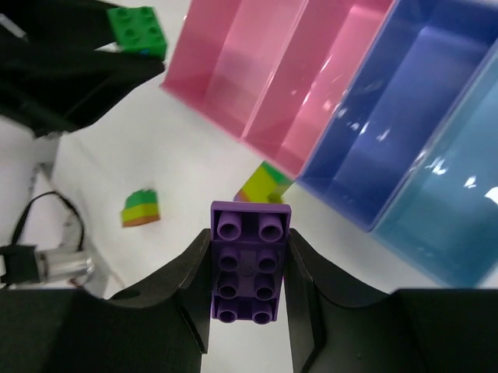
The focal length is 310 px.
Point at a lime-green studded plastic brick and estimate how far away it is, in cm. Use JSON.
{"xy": [135, 26], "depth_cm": 21.0}
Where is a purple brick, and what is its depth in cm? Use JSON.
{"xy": [250, 232], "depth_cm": 12.6}
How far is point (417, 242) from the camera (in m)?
0.268
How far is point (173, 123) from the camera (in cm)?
47.1
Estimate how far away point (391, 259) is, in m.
0.288
